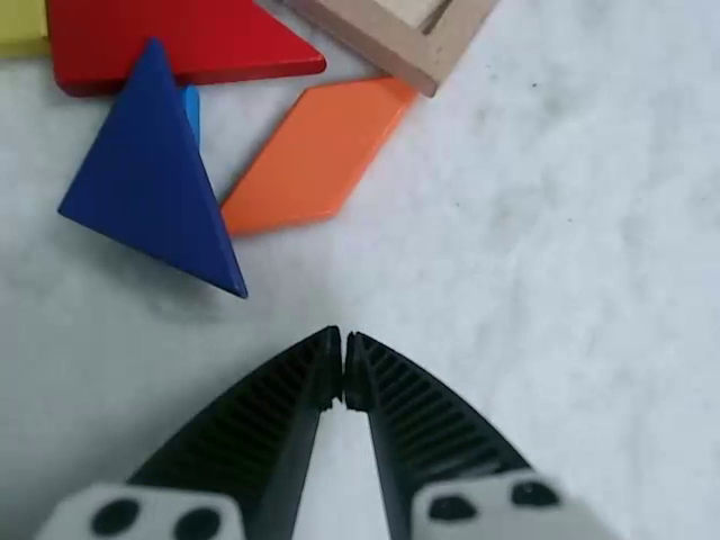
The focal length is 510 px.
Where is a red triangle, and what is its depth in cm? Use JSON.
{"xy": [216, 39], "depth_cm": 12.9}
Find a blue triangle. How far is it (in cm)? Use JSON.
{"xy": [141, 190], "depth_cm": 11.6}
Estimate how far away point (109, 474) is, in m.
0.125
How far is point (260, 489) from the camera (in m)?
0.078
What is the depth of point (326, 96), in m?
0.132
